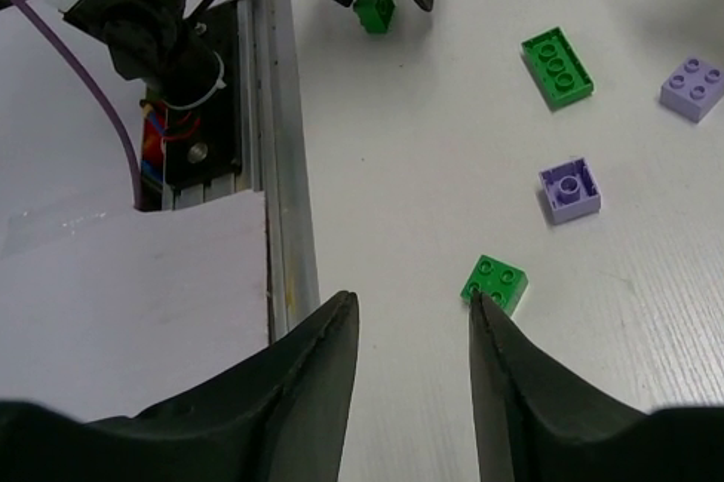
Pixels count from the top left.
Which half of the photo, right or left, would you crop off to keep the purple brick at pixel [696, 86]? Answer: left
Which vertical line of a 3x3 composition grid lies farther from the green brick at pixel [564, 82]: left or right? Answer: left
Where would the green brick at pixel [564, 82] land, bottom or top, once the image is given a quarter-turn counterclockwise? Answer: top
